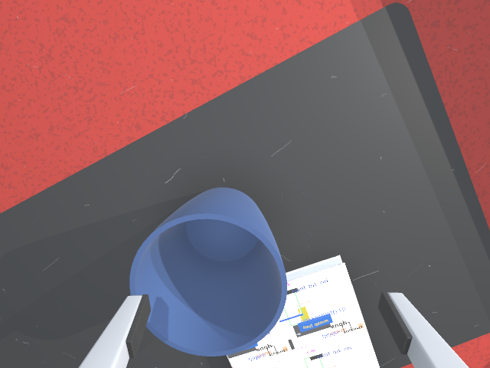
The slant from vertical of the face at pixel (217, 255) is 90°.
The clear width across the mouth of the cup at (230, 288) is 8.8 centimeters.
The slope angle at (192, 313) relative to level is 86°.
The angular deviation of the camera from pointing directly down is 13°.
